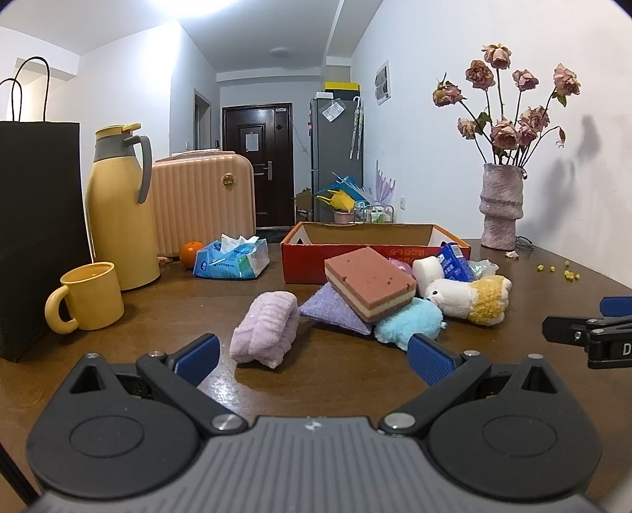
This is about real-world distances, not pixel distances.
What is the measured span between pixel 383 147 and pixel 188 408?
2.66 metres

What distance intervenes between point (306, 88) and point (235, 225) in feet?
15.33

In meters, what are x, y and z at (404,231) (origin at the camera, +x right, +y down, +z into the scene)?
(0.217, -0.078, 0.690)

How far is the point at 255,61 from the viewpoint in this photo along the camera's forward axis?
364.1 cm

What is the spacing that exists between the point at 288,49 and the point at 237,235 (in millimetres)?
3903

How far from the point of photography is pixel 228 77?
3954 mm

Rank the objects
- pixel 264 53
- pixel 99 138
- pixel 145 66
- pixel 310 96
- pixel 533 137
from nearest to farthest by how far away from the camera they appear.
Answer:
pixel 99 138, pixel 533 137, pixel 145 66, pixel 264 53, pixel 310 96

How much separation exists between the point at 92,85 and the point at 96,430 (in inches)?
147.33

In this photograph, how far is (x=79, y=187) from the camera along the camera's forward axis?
39.3 cm

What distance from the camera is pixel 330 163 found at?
3.13m

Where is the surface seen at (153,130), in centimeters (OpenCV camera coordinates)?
(-159.1, -131.3, 238.3)

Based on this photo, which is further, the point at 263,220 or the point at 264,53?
the point at 263,220

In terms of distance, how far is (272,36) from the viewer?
2827mm

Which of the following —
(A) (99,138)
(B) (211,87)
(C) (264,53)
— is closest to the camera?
(A) (99,138)

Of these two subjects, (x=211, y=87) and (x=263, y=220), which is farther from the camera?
(x=263, y=220)

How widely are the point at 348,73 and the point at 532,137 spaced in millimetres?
3594

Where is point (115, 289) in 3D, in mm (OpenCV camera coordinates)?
(-297, 38, 366)

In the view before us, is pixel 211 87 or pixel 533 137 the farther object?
pixel 211 87

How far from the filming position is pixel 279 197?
4.93 m

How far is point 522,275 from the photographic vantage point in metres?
0.52

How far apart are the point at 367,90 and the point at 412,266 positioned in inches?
113.11

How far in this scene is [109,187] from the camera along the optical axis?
1.371 feet

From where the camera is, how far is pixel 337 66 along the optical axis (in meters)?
3.34
